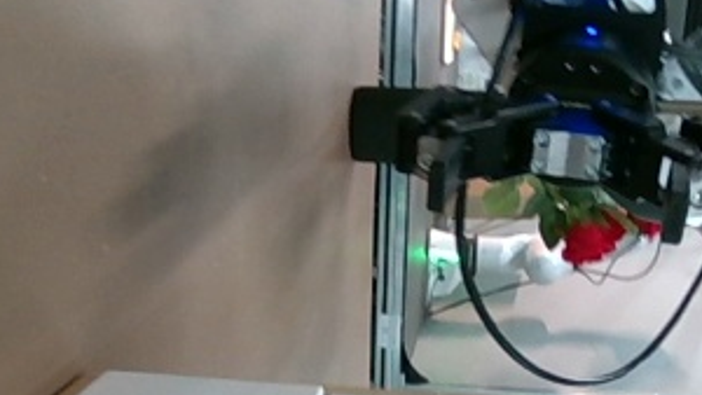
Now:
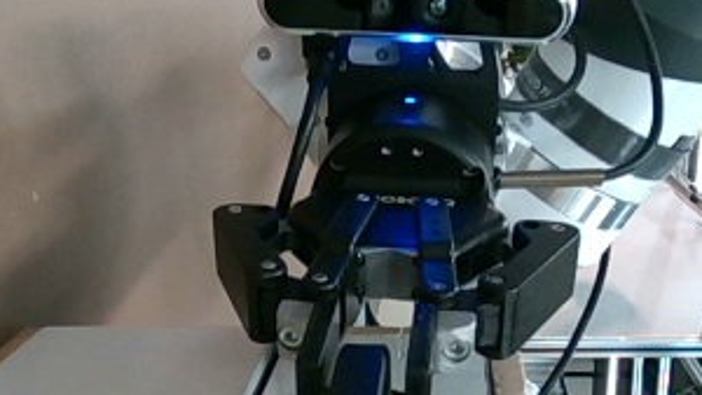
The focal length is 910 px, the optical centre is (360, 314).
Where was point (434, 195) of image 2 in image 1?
moved
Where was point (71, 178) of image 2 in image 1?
[139, 227]
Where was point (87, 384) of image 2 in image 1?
out of view
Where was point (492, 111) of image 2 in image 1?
moved
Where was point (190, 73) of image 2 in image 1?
[252, 125]
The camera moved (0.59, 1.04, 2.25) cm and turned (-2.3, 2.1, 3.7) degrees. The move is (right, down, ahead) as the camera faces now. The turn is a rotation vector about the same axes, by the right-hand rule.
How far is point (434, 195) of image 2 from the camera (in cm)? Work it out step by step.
In image 1: it moved, so can't triangulate
Depth ≈ 33.9 cm
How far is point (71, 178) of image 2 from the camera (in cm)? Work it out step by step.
In image 1: (139, 227)
Lens distortion: small
With the camera's turn undone = (139, 227) rotated by (2.3, -2.1, -3.7) degrees = (96, 205)
Shift in y = 205 − 178 = 27 px
Pixels from centre = 205 − 314 = -109 px
Depth = (focal length × move down − pixels from centre × move ahead) / shift = (910 × 1.04 − (-109) × 2.25) / 27 = (946.4 − (-245.25)) / 27 = 1191.65 / 27 = 44.1 cm
